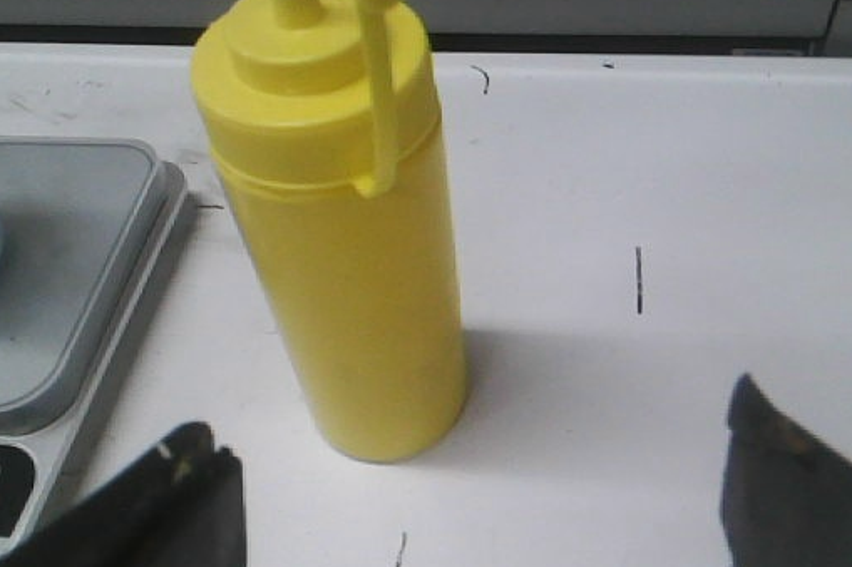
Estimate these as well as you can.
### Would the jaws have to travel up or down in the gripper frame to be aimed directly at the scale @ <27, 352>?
The gripper should go down.

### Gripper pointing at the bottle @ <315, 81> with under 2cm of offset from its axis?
No

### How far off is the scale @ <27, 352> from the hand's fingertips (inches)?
About 10in straight-line.

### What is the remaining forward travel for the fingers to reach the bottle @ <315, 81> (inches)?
4in ahead.

